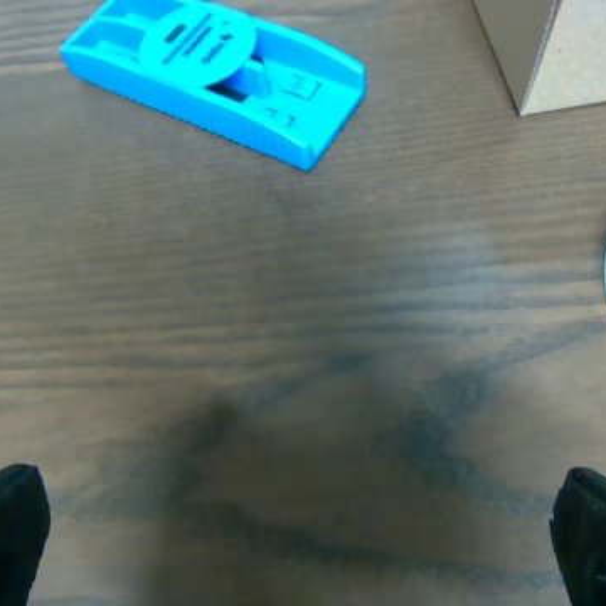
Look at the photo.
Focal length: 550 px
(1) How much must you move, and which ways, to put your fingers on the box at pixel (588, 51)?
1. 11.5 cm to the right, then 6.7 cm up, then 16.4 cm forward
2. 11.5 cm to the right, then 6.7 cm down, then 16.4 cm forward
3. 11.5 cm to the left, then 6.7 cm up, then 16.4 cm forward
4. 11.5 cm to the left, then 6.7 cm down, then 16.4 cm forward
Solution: 1.
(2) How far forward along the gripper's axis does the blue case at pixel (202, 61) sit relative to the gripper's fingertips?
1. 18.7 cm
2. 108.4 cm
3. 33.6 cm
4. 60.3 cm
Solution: 1.
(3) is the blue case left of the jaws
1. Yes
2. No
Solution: 1.
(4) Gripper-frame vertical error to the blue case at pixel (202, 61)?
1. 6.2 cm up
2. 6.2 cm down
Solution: 1.
